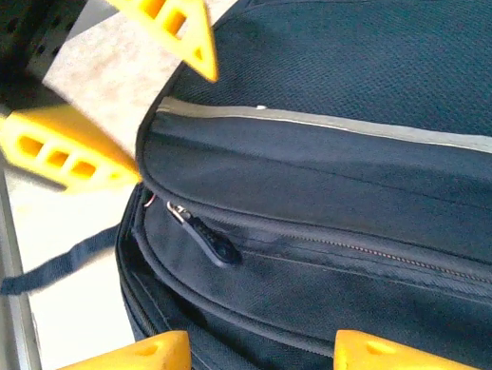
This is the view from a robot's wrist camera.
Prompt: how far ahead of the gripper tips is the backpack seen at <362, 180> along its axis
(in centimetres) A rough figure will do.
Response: 7

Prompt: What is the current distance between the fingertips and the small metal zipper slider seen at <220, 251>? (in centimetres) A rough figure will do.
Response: 8

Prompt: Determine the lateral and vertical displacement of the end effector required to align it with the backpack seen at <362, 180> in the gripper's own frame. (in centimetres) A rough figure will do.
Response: right 4, then up 2

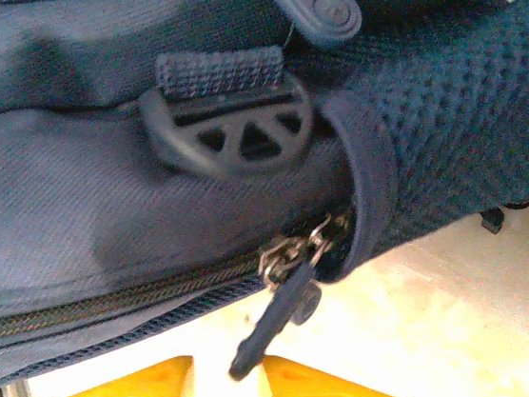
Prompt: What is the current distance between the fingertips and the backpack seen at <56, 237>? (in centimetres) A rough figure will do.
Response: 5

